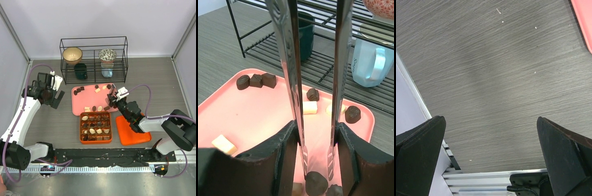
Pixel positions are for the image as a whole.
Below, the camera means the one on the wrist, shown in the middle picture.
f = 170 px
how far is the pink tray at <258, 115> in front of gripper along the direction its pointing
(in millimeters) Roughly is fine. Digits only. 109
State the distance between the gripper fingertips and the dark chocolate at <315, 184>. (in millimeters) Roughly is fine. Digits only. 115
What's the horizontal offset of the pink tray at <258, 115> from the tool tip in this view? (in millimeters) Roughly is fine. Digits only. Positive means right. -113
